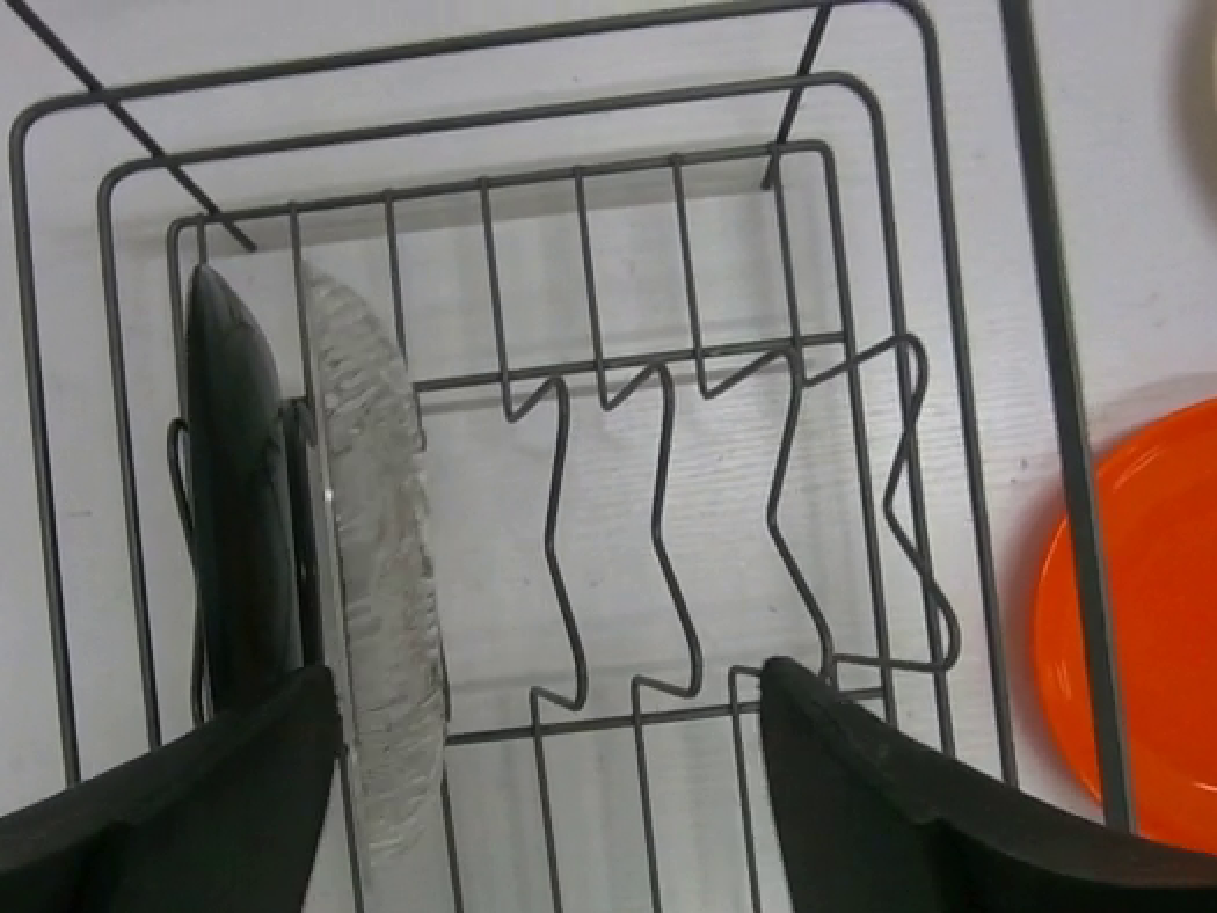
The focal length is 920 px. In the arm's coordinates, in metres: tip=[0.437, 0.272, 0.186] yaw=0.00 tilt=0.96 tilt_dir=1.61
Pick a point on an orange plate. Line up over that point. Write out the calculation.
Orange plate: at (1211, 487)
Going straight down, the gripper lands at: (591, 658)
Error right in the image ≈ 0.198 m
Error up in the image ≈ 0.052 m
Image right, in the arm's axes = (cos(yaw), sin(yaw)) = (cos(0.00), sin(0.00)) = (1.000, 0.000)
Image up, in the arm's axes = (-sin(yaw), cos(yaw)) = (0.000, 1.000)
Move = error right × image right + error up × image up = 0.198 × (1.000, 0.000) + 0.052 × (0.000, 1.000) = (0.198, 0.052) m
New position = tip + move = (0.437, 0.272) + (0.198, 0.052) = (0.635, 0.324) m
Distance to move = √(0.198² + 0.052²) = 0.205 m
Already lined up (within 0.02 m)? 0.205 ≥ 0.02, so no
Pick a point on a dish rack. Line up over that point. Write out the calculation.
Dish rack: at (629, 392)
Going straight down, the gripper lands at: (591, 658)
Error right in the image ≈ 0.013 m
Error up in the image ≈ 0.086 m
Image right, in the arm's axes = (cos(yaw), sin(yaw)) = (cos(0.00), sin(0.00)) = (1.000, 0.000)
Image up, in the arm's axes = (-sin(yaw), cos(yaw)) = (0.000, 1.000)
Move = error right × image right + error up × image up = 0.013 × (1.000, 0.000) + 0.086 × (0.000, 1.000) = (0.013, 0.086) m
New position = tip + move = (0.437, 0.272) + (0.013, 0.086) = (0.450, 0.358) m
Distance to move = √(0.013² + 0.086²) = 0.087 m
Already lined up (within 0.02 m)? 0.087 ≥ 0.02, so no
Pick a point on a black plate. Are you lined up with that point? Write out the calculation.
Black plate: at (237, 441)
Going straight down, the gripper lands at: (591, 658)
Error right in the image ≈ -0.060 m
Error up in the image ≈ 0.044 m
Image right, in the arm's axes = (cos(yaw), sin(yaw)) = (cos(0.00), sin(0.00)) = (1.000, 0.000)
Image up, in the arm's axes = (-sin(yaw), cos(yaw)) = (0.000, 1.000)
Move = error right × image right + error up × image up = -0.060 × (1.000, 0.000) + 0.044 × (0.000, 1.000) = (-0.060, 0.044) m
New position = tip + move = (0.437, 0.272) + (-0.060, 0.044) = (0.377, 0.316) m
Distance to move = √((-0.060)² + 0.044²) = 0.074 m
Lined up (within 0.02 m)? 0.074 ≥ 0.02, so no
